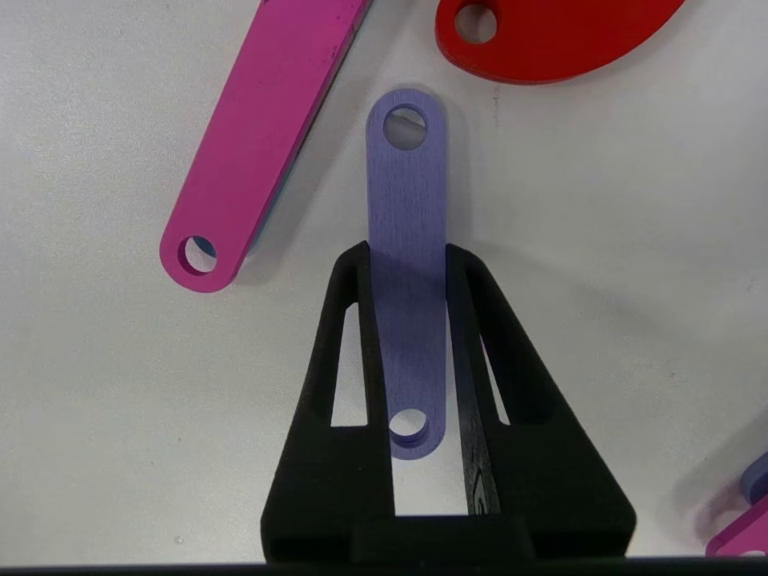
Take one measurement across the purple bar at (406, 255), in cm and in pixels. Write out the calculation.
Physical span ≈ 8.8 cm
Edge pixels: (406, 88), (406, 459)
Span in pixels = 459 - 88 = 371 px
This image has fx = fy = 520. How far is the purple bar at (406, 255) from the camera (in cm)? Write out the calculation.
Depth = focal length × physical span / span in pixels = 520 × 8.8 / 371 = 12.3 cm
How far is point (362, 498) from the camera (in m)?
0.070
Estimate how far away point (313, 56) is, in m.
0.111
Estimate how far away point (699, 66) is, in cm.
11.4
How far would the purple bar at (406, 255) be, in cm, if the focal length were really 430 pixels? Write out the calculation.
Depth = focal length × physical span / span in pixels = 430 × 8.8 / 371 = 10.2 cm
